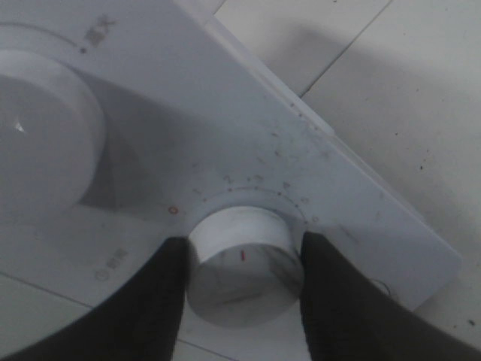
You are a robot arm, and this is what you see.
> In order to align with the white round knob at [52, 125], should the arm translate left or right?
Left
